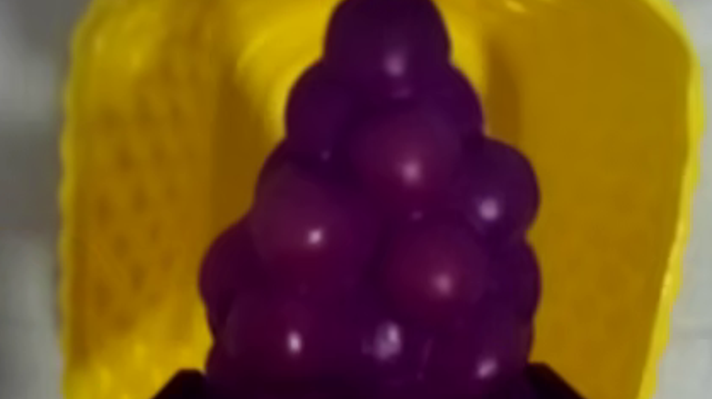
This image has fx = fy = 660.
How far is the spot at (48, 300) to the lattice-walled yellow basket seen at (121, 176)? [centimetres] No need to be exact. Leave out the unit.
13
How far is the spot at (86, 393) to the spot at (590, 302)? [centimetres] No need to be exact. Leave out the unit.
18
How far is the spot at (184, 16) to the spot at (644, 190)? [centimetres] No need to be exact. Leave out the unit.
16
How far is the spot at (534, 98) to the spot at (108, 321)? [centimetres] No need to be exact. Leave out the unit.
18
